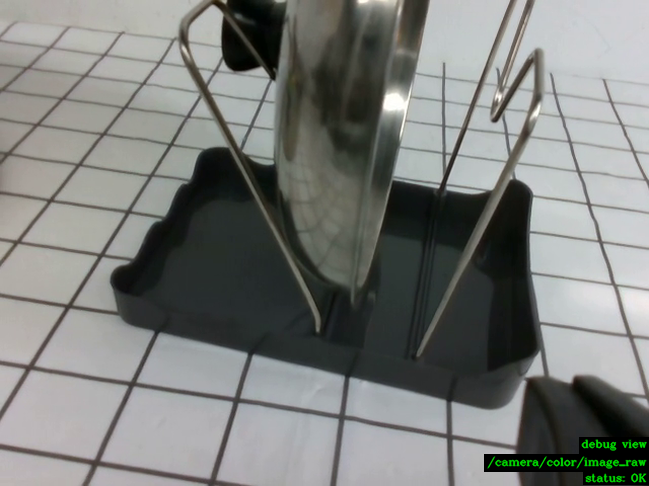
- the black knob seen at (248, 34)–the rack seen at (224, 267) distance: 138 mm
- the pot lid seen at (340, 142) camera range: 191 mm
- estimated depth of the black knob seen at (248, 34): 254 mm
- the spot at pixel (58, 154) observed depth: 415 mm
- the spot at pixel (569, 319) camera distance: 344 mm
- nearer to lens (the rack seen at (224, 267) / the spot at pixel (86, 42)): The rack seen at (224, 267)
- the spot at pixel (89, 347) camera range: 303 mm
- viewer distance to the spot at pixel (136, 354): 301 mm
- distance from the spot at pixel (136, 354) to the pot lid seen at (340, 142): 169 mm
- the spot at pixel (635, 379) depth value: 317 mm
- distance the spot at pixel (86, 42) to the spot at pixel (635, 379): 489 mm
